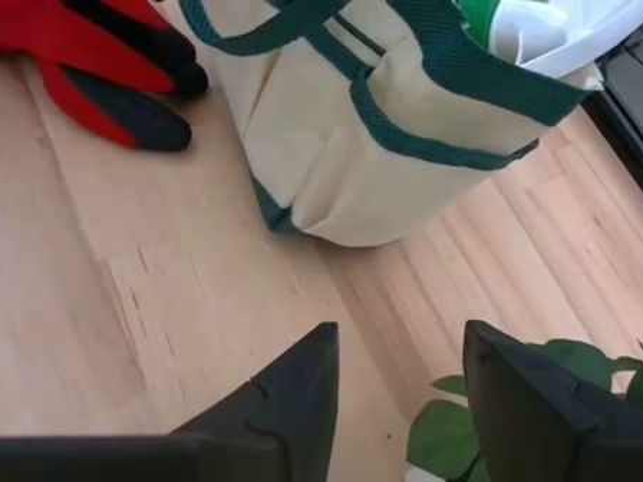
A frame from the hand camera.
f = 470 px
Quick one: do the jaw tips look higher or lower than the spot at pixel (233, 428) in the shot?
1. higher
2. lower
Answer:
1. higher
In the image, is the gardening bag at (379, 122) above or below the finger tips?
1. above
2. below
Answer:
1. above
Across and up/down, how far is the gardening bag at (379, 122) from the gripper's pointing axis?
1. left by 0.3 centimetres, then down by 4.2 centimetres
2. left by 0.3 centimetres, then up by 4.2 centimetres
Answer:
2. left by 0.3 centimetres, then up by 4.2 centimetres
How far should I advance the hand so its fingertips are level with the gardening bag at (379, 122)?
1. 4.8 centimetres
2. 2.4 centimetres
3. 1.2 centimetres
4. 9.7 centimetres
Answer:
4. 9.7 centimetres
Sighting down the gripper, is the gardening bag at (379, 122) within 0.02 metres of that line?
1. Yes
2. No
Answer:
2. No
